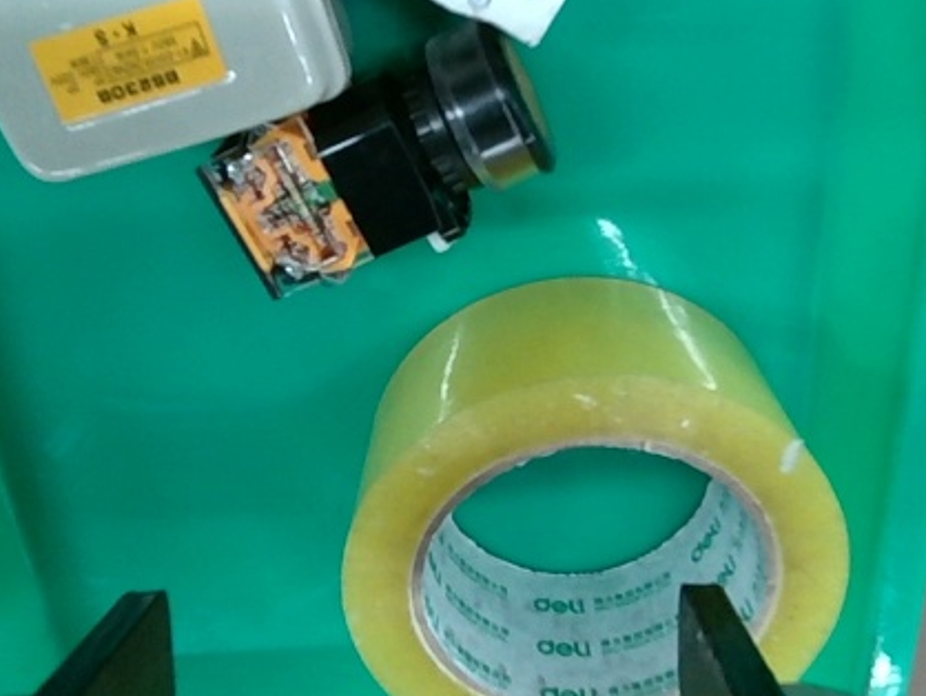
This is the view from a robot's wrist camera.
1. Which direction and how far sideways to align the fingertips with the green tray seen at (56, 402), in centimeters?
10.0 cm left
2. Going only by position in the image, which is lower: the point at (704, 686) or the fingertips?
the point at (704, 686)
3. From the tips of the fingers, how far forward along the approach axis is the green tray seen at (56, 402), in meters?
0.059 m
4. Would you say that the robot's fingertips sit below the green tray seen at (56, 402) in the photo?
yes
